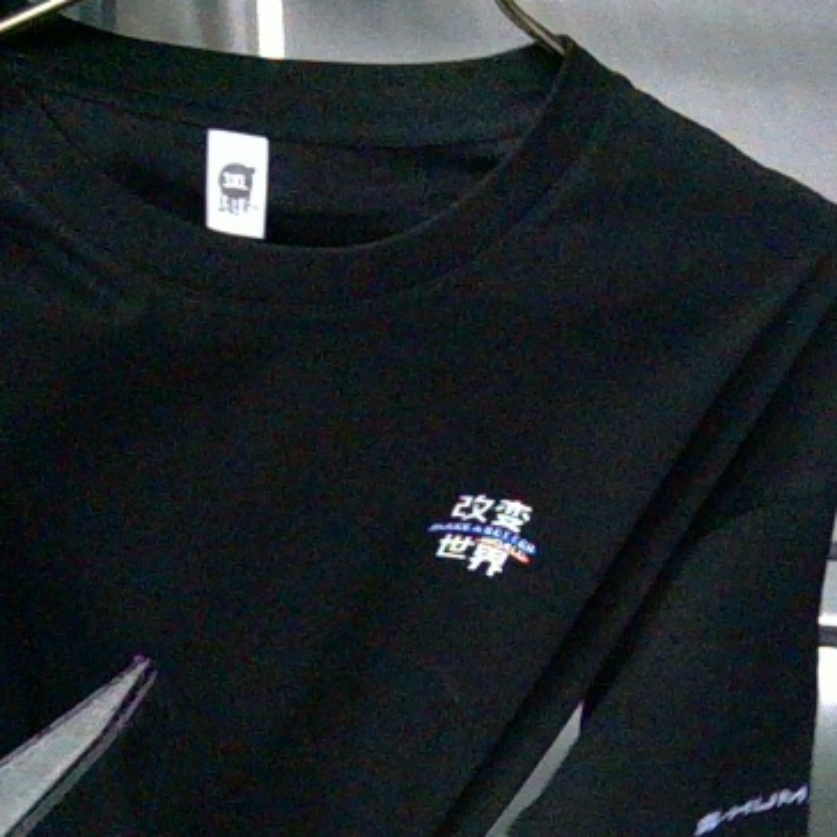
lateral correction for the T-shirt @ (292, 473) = left
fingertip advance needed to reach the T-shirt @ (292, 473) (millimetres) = 200
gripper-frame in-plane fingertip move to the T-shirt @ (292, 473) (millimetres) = left 61 and down 69
